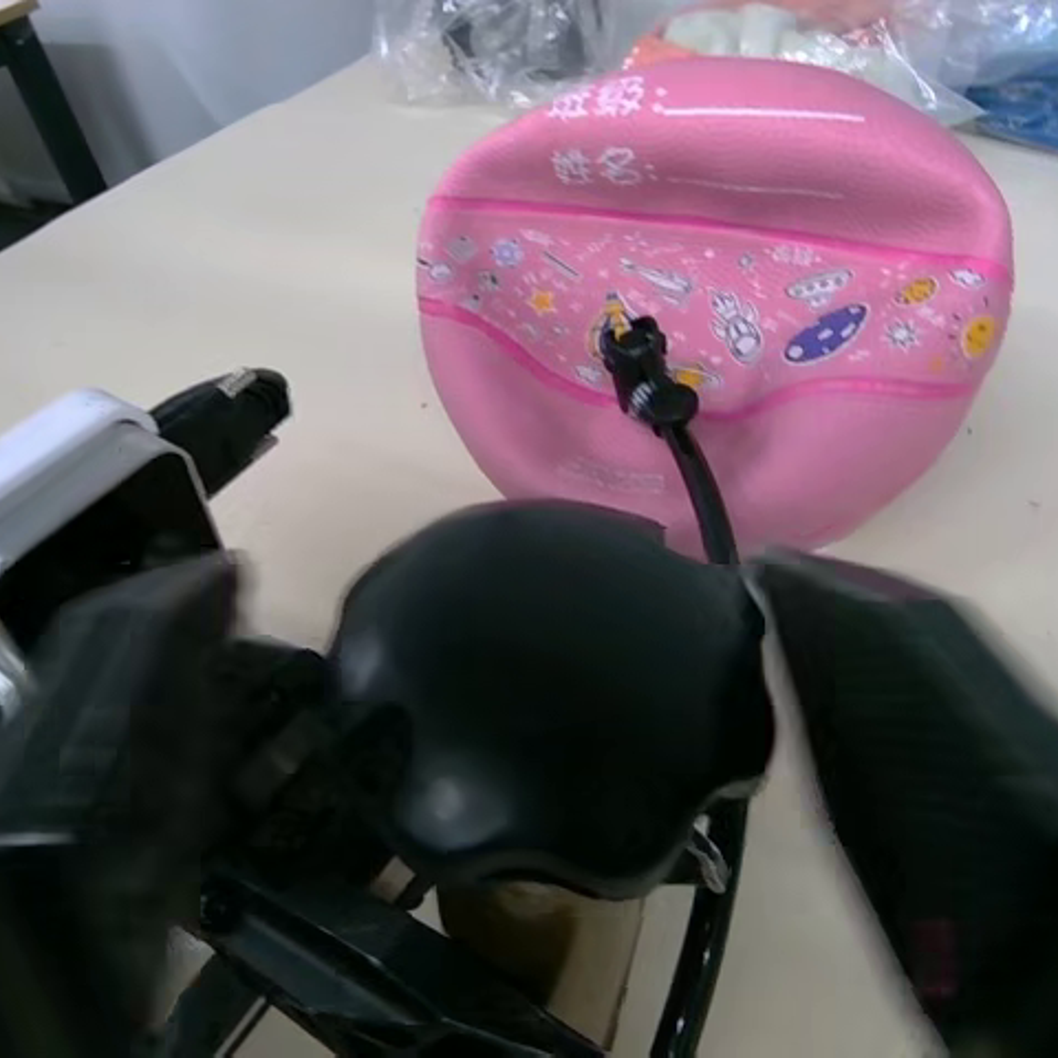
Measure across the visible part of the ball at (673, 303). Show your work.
Actual size ≈ 16.5 cm
Edge pixels: (416, 294), (1009, 315)
Apparent size = √((1009 - 416)² + (315 - 294)²) = 593 px
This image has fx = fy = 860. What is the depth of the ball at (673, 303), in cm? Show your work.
Depth = focal length · actual size / apparent size = 860 · 16.5 / 593 = 23.9 cm
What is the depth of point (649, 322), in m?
0.244
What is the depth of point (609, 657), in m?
0.081
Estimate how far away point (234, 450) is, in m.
0.178
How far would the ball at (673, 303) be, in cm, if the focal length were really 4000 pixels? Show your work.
Depth = focal length · actual size / apparent size = 4000 · 16.5 / 593 = 111.3 cm
